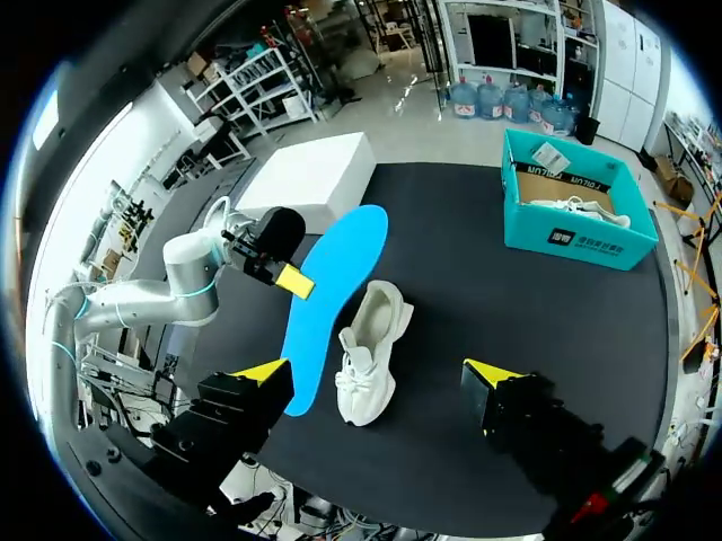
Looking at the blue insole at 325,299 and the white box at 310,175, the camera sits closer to the blue insole.
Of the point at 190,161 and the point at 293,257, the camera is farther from the point at 190,161.
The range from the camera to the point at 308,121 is 295.2 cm.
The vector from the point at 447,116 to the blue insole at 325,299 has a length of 269.3 cm.
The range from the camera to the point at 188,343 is 66.6 cm.
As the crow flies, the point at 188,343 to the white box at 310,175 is 75.8 cm.
